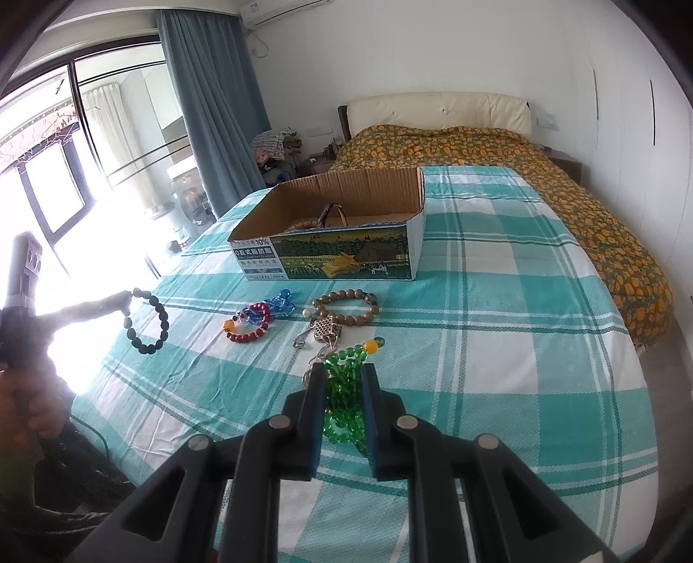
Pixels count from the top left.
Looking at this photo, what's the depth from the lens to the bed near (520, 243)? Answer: 34.1 centimetres, roughly.
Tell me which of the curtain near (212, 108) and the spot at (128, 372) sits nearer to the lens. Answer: The spot at (128, 372) is the nearer one.
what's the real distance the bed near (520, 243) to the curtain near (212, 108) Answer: It comes to 207.8 centimetres.
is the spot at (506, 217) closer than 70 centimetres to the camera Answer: Yes.
